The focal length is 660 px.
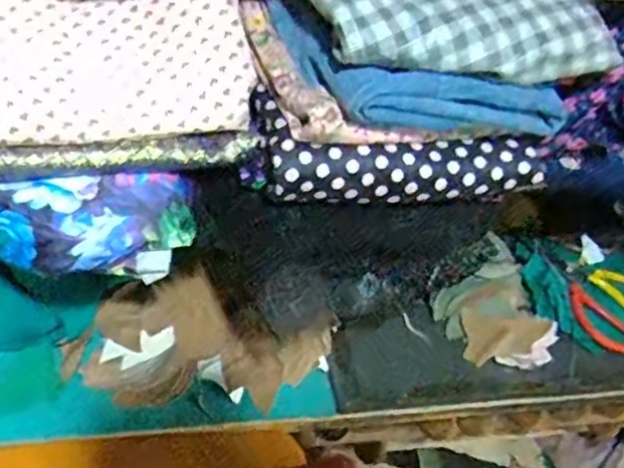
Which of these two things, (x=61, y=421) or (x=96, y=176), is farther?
(x=61, y=421)

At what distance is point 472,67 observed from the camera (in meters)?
0.493

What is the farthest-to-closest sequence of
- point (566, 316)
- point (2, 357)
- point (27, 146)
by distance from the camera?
point (566, 316), point (2, 357), point (27, 146)

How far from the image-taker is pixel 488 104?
523 mm

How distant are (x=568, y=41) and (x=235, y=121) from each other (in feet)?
0.828

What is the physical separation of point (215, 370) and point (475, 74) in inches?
17.57

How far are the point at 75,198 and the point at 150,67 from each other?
0.394 feet

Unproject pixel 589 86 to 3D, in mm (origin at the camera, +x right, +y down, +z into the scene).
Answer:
(227, -121, 580)

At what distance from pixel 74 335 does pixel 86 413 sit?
0.091 meters

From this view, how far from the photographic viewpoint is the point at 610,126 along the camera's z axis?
1.985 ft

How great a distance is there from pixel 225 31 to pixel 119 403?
418 mm

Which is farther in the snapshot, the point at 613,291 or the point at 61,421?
the point at 613,291

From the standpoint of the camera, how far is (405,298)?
32.77 inches

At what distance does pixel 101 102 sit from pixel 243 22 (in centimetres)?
14.2

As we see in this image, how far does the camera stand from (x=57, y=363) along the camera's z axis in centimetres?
73.7

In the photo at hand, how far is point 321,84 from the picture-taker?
1.698ft

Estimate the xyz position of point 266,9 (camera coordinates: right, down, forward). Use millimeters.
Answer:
(-39, -189, 570)

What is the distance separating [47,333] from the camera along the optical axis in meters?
0.740

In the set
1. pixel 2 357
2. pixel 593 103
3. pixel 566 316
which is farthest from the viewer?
pixel 566 316

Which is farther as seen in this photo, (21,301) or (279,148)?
(21,301)

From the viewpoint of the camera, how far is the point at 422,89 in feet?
1.645

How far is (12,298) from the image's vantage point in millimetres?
739

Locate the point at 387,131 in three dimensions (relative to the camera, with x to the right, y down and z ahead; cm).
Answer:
(5.7, -7.9, 52.3)
